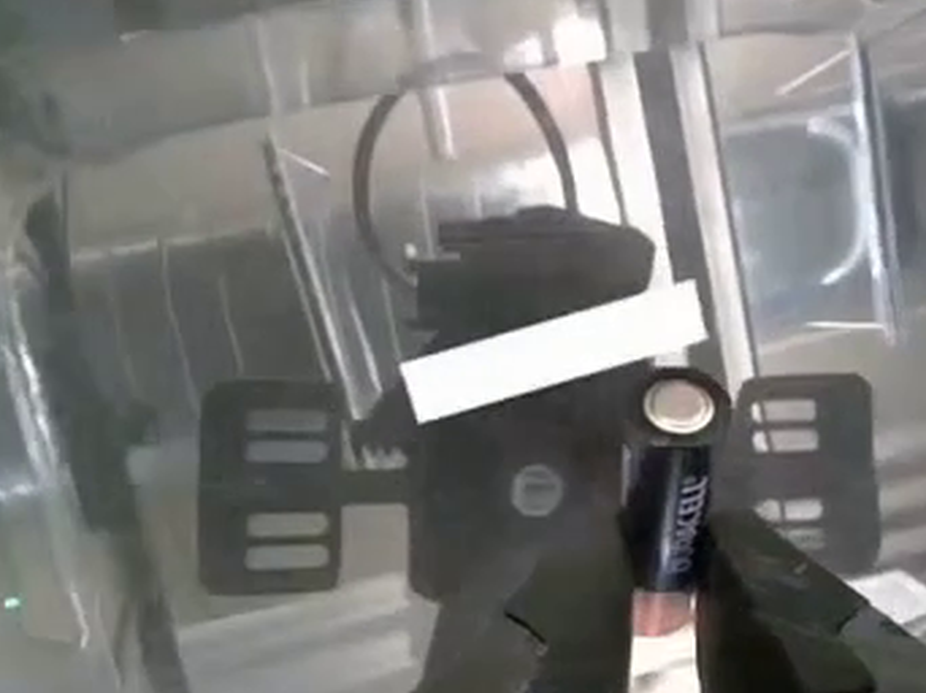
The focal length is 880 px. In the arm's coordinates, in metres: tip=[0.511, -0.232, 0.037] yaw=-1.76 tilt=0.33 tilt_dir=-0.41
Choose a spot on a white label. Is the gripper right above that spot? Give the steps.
White label: pixel (553, 353)
Where the gripper would land: (644, 541)
Offset right in the picture ≈ -0.011 m
Offset up in the picture ≈ 0.023 m
Picture right, in the arm's axes = (cos(yaw), sin(yaw)) = (cos(-1.76), sin(-1.76)) = (-0.188, -0.982)
Picture up, in the arm's axes = (-sin(yaw), cos(yaw)) = (0.982, -0.188)
Move = offset right * picture right + offset up * picture up = -0.011 * (-0.188, -0.982) + 0.023 * (0.982, -0.188) = (0.025, 0.006) m
Target = tip + move = (0.511, -0.232) + (0.025, 0.006) = (0.536, -0.226) m
Length of the move = sqrt(0.025^2 + 0.006^2) = 0.026 m
Lined up (within 0.02 m)? 0.026 >= 0.02, so no
